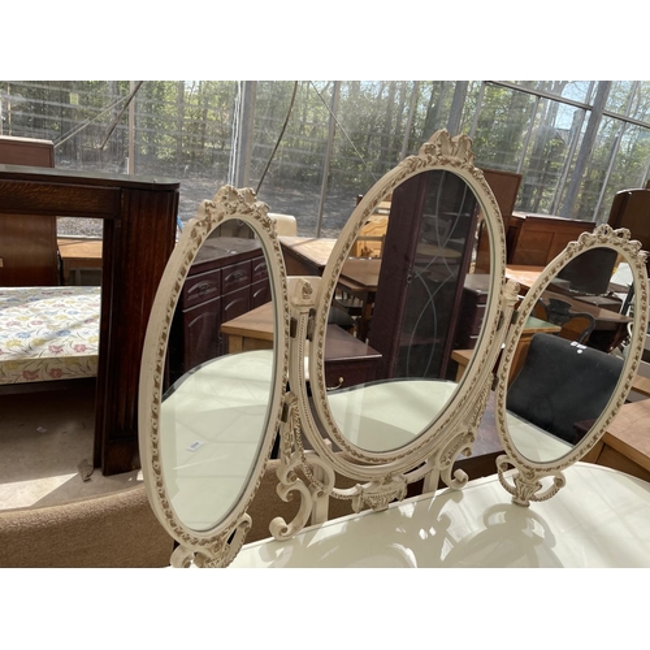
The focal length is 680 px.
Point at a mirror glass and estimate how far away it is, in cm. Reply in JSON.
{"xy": [217, 377], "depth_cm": 95.9}
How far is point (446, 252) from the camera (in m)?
1.120
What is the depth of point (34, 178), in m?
1.392
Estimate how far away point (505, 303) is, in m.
1.181
